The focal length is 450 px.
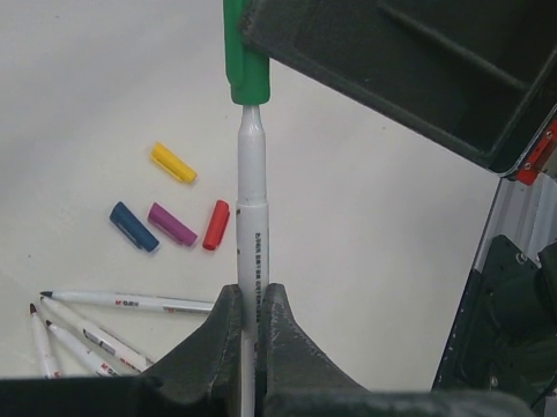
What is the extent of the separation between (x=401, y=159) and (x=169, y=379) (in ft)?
1.574

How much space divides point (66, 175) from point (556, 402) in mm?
512

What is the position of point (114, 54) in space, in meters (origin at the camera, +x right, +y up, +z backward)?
(-0.142, 0.133, -0.393)

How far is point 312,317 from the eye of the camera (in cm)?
37.0

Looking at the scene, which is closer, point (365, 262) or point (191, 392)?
point (191, 392)

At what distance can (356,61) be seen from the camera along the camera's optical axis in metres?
0.120

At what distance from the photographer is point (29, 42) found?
0.359 metres

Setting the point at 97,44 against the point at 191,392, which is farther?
the point at 97,44

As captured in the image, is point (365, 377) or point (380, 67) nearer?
point (380, 67)

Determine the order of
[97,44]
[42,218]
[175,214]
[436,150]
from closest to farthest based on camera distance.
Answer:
[42,218] < [175,214] < [97,44] < [436,150]

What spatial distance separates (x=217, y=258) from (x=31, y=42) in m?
0.228

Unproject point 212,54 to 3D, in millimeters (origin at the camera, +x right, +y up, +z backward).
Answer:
(-66, 153, -450)

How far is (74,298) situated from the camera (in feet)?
0.937

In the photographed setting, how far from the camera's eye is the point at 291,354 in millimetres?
93

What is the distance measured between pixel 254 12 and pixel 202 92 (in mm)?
324

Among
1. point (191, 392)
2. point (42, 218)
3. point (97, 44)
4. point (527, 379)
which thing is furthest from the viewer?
point (527, 379)

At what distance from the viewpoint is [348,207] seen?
445 millimetres

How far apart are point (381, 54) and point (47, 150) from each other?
0.283 m

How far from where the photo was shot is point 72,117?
0.348 meters

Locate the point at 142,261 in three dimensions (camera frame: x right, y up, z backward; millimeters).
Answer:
(-98, -38, -324)

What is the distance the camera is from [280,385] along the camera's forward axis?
0.076 metres

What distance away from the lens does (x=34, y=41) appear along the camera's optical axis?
36.1 centimetres
